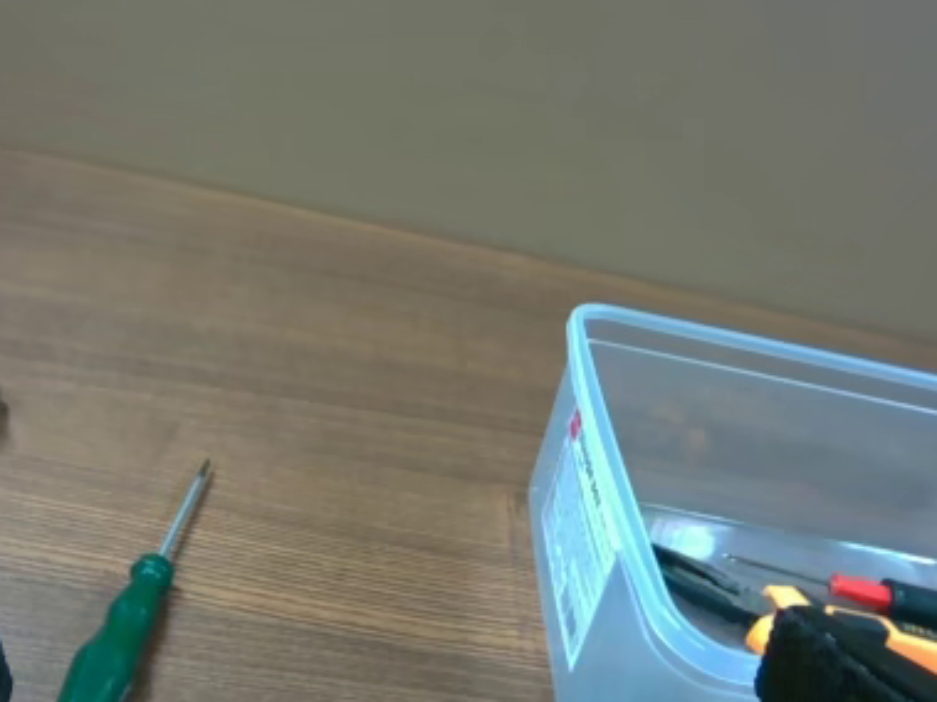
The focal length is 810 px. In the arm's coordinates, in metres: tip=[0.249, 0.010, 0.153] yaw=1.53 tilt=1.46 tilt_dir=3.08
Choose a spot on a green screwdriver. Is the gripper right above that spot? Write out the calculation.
Green screwdriver: pixel (105, 666)
Spot straight below the gripper: below the image
Offset right in the image ≈ -0.058 m
Offset up in the image ≈ 0.096 m
Image right, in the arm's axes = (cos(yaw), sin(yaw)) = (cos(1.53), sin(1.53)) = (0.041, 0.999)
Image up, in the arm's axes = (-sin(yaw), cos(yaw)) = (-0.999, 0.041)
Move = offset right × image right + offset up × image up = -0.058 × (0.041, 0.999) + 0.096 × (-0.999, 0.041) = (-0.098, -0.054) m
New position = tip + move = (0.249, 0.010) + (-0.098, -0.054) = (0.151, -0.044) m
Distance to move = √((-0.098)² + (-0.054)²) = 0.112 m
Lined up (within 0.02 m)? 0.112 ≥ 0.02, so no
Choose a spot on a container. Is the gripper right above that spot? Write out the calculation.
Container: pixel (765, 448)
Spot straight below the gripper: below the image
Offset right in the image ≈ 0.203 m
Offset up in the image ≈ 0.228 m
Image right, in the arm's axes = (cos(yaw), sin(yaw)) = (cos(1.53), sin(1.53)) = (0.041, 0.999)
Image up, in the arm's axes = (-sin(yaw), cos(yaw)) = (-0.999, 0.041)
Move = offset right × image right + offset up × image up = 0.203 × (0.041, 0.999) + 0.228 × (-0.999, 0.041) = (-0.219, 0.212) m
New position = tip + move = (0.249, 0.010) + (-0.219, 0.212) = (0.030, 0.222) m
Distance to move = √((-0.219)² + 0.212²) = 0.305 m
Lined up (within 0.02 m)? 0.305 ≥ 0.02, so no
